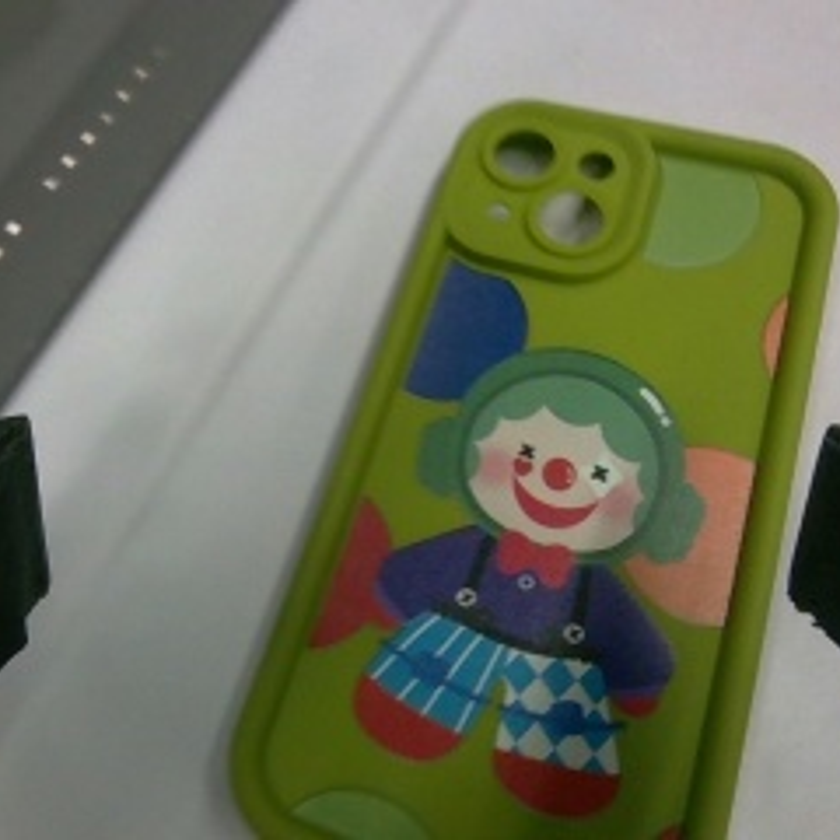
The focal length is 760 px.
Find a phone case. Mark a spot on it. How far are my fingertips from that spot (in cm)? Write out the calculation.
Where the fingertips would meet: pixel (411, 471), depth ≈ 11.4 cm
Phone case: pixel (502, 684), depth ≈ 12.2 cm
Forward = object depth − fingertip depth = 12.2 − 11.4 = 0.8 cm
Right of the fingertips ≈ 1.5 cm
Down from the fingertips ≈ 3.5 cm
Total distance = √(forward² + right² + down²) = √(0.8² + 1.5² + 3.5²) = 3.9 cm
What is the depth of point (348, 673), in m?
0.125
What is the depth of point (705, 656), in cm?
12.0
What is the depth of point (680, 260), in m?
0.144
